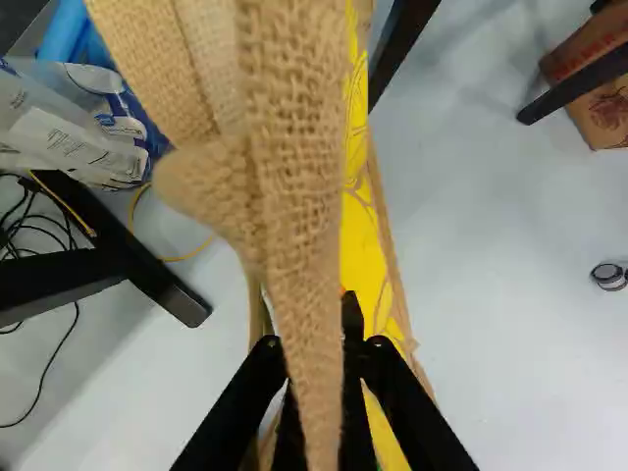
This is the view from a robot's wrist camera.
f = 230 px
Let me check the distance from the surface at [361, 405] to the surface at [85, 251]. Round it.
About 60 centimeters.

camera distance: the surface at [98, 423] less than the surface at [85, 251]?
Nope.

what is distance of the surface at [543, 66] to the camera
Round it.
About 59 centimeters.

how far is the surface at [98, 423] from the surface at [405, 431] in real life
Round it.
About 96 centimeters.

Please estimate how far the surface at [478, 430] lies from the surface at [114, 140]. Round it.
About 116 centimeters.

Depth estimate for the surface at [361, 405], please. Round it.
About 10 centimeters.

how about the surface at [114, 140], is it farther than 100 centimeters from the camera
Nope.

